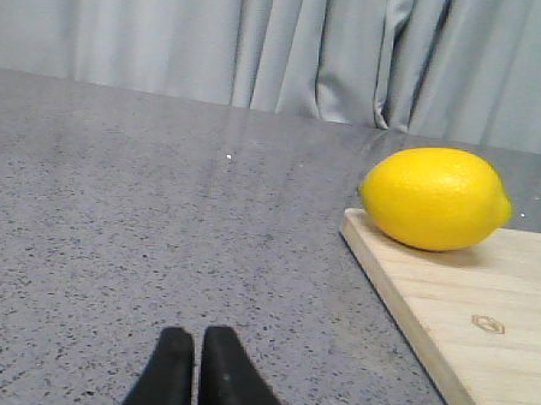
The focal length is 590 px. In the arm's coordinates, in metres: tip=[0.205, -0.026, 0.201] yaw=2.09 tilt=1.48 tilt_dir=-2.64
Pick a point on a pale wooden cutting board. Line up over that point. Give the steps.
Pale wooden cutting board: at (488, 314)
Going straight down, the gripper lands: below the image
Gap right in the image: about 0.176 m
Gap up in the image: about 0.175 m
Image right, in the arm's axes = (cos(yaw), sin(yaw)) = (cos(2.09), sin(2.09)) = (-0.496, 0.868)
Image up, in the arm's axes = (-sin(yaw), cos(yaw)) = (-0.868, -0.496)
Move = gap right * image right + gap up * image up = 0.176 * (-0.496, 0.868) + 0.175 * (-0.868, -0.496) = (-0.239, 0.066) m
Goal = tip + move = (0.205, -0.026) + (-0.239, 0.066) = (-0.034, 0.040) m
Length of the move = sqrt((-0.239)^2 + 0.066^2) = 0.248 m
Lined up before the move (within 0.02 m)? 0.248 >= 0.02, so no
